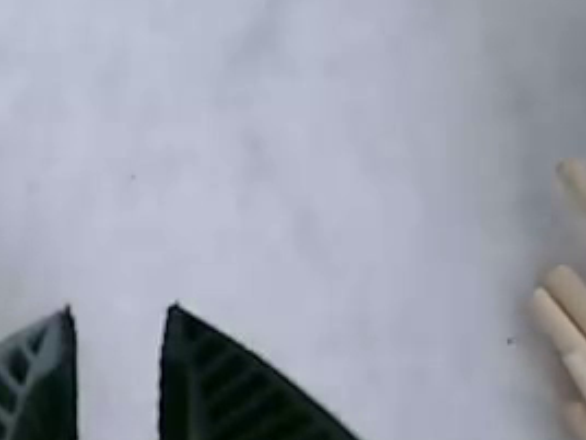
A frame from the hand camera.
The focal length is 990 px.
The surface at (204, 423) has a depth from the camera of 110 millimeters.
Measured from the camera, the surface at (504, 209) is 180 millimeters away.
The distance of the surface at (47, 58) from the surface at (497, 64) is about 81 millimeters.
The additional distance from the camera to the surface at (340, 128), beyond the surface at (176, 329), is 53 millimeters.
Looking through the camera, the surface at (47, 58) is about 178 millimeters away.
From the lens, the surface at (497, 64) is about 184 millimeters away.
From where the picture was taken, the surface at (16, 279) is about 171 millimeters away.
